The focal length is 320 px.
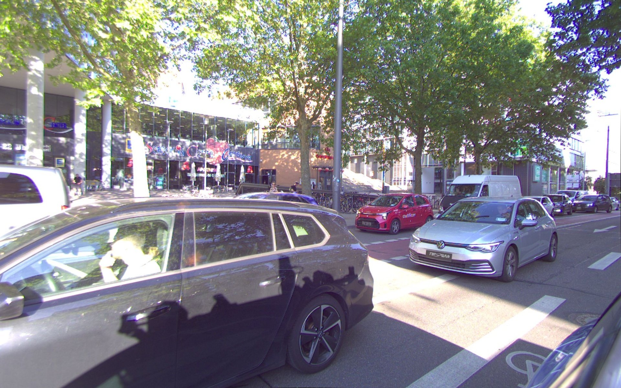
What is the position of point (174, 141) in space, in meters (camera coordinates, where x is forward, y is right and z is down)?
(39.46, -16.15, -5.82)

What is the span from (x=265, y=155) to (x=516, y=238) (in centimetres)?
4199

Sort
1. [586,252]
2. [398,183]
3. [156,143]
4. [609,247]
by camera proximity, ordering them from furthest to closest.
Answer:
1. [398,183]
2. [156,143]
3. [609,247]
4. [586,252]

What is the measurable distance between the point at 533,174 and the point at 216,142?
50.2m

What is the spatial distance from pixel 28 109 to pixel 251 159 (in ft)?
91.1

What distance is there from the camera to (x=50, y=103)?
3752cm

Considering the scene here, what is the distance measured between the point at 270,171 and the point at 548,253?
1715 inches

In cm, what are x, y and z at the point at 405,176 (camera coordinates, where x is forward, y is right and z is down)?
(7453, 2289, -307)

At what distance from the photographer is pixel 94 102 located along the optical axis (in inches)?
430

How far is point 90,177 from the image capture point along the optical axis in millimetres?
34161

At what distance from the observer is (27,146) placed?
64.7 feet

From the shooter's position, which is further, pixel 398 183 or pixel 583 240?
pixel 398 183

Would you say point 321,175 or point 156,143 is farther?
point 321,175

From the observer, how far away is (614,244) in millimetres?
9435

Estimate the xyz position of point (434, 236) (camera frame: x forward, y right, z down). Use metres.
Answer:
(5.97, 2.38, 0.83)

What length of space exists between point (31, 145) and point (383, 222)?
2163 cm

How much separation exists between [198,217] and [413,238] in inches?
202

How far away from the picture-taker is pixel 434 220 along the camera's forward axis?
6645 millimetres

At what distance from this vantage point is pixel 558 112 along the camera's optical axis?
2785 centimetres

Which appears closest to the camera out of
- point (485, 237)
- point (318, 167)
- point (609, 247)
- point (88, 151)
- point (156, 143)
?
point (485, 237)

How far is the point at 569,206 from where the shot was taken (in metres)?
24.5

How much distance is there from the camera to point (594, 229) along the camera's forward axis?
13.7m

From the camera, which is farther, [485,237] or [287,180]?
[287,180]
